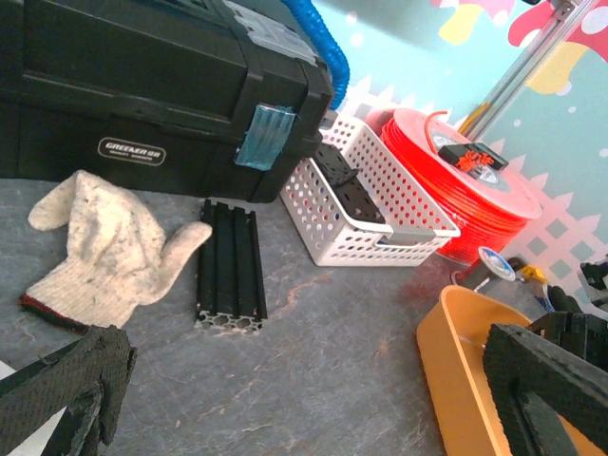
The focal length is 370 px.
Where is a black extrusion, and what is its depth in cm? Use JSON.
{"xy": [229, 261], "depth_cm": 36.2}
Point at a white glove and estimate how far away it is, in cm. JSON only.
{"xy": [96, 242], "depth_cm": 29.6}
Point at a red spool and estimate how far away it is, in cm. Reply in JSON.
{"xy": [465, 185], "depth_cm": 56.2}
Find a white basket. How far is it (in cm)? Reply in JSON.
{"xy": [370, 203], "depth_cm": 57.7}
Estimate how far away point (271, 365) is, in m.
0.323
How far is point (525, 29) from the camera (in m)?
0.728
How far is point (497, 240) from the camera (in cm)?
61.9
